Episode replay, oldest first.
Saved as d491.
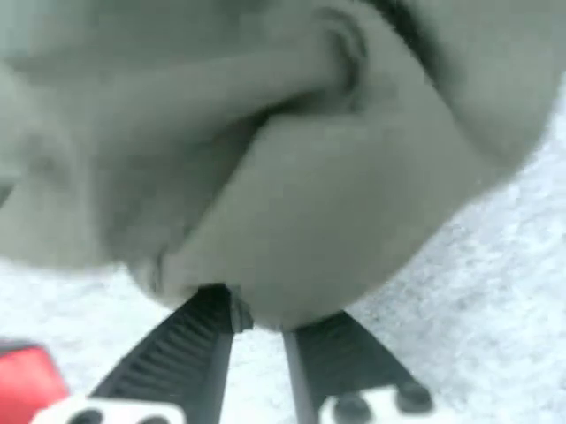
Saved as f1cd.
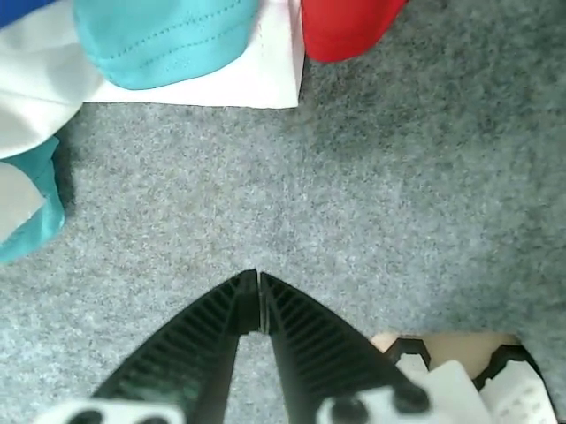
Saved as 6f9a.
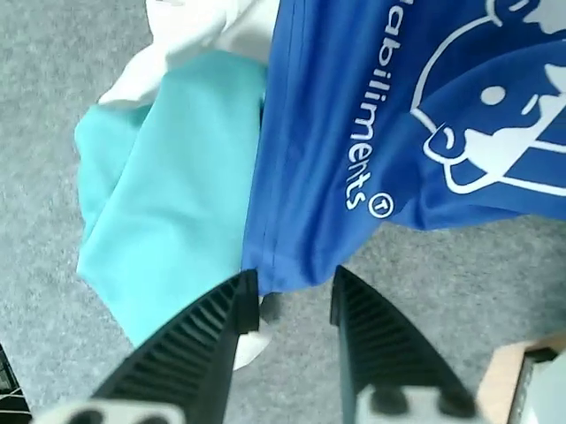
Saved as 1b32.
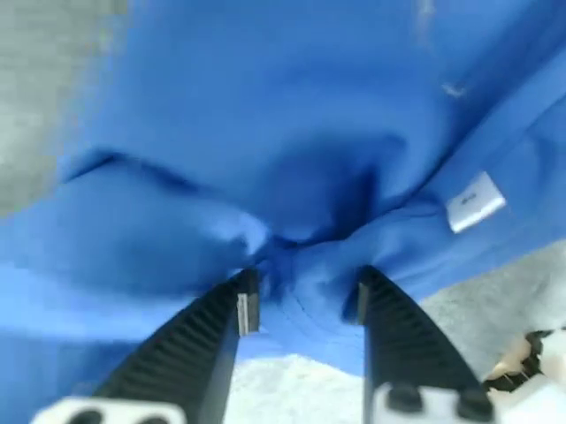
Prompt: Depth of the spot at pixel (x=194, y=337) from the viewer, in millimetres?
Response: 98 mm

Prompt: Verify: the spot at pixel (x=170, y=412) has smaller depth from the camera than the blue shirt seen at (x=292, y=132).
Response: yes

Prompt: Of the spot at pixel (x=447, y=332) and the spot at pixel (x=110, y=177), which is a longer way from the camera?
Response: the spot at pixel (x=447, y=332)

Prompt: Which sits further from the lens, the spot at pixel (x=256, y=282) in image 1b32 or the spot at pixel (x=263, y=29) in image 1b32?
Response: the spot at pixel (x=256, y=282) in image 1b32

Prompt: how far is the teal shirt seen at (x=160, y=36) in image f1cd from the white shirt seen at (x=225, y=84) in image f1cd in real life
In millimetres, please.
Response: 31 mm

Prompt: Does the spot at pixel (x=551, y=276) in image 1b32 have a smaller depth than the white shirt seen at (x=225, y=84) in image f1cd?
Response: no

